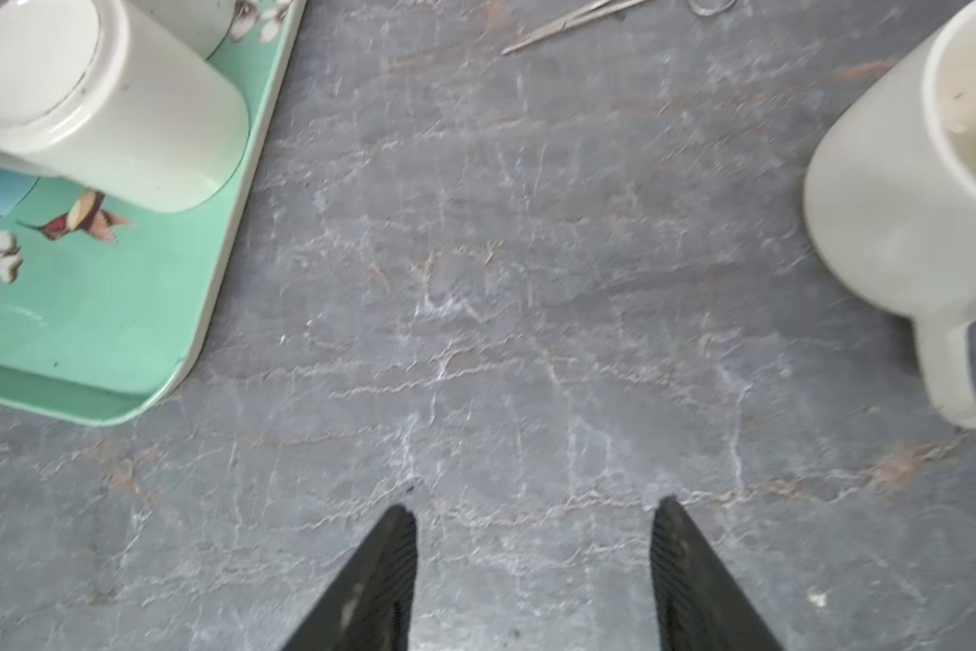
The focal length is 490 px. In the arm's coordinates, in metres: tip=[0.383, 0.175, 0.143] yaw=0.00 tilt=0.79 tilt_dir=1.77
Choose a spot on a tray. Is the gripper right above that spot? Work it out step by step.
Tray: at (56, 322)
Going straight down, the gripper lands at: (583, 467)
Offset right in the image ~ -0.293 m
Offset up in the image ~ 0.068 m
Image right, in the arm's axes = (cos(yaw), sin(yaw)) = (cos(0.00), sin(0.00)) = (1.000, 0.000)
Image up, in the arm's axes = (-sin(yaw), cos(yaw)) = (0.000, 1.000)
Move = offset right * image right + offset up * image up = -0.293 * (1.000, 0.000) + 0.068 * (0.000, 1.000) = (-0.293, 0.068) m
New position = tip + move = (0.383, 0.175) + (-0.293, 0.068) = (0.090, 0.243) m
Distance to move = sqrt((-0.293)**2 + 0.068**2) = 0.301 m
Lined up (within 0.02 m)? 0.301 >= 0.02, so no
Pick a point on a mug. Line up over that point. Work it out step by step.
Mug: at (89, 95)
Going straight down, the gripper lands at: (583, 467)
Offset right in the image ~ -0.197 m
Offset up in the image ~ 0.142 m
Image right, in the arm's axes = (cos(yaw), sin(yaw)) = (cos(0.00), sin(0.00)) = (1.000, 0.000)
Image up, in the arm's axes = (-sin(yaw), cos(yaw)) = (0.000, 1.000)
Move = offset right * image right + offset up * image up = -0.197 * (1.000, 0.000) + 0.142 * (0.000, 1.000) = (-0.197, 0.142) m
New position = tip + move = (0.383, 0.175) + (-0.197, 0.142) = (0.186, 0.317) m
Distance to move = sqrt((-0.197)**2 + 0.142**2) = 0.243 m
Lined up before the move (within 0.02 m)? 0.243 >= 0.02, so no
